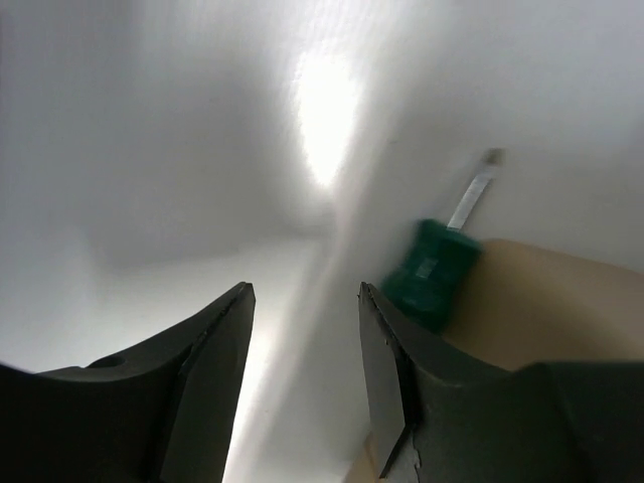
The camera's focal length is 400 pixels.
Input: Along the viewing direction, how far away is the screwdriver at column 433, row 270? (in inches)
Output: 6 in.
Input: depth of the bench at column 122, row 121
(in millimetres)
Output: 130 mm.
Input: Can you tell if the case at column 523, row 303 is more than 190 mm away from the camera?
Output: No.
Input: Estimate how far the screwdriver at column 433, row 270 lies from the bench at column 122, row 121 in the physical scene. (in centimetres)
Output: 13 cm.
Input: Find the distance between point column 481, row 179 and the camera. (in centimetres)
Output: 17 cm.
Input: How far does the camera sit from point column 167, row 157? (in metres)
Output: 0.14 m.
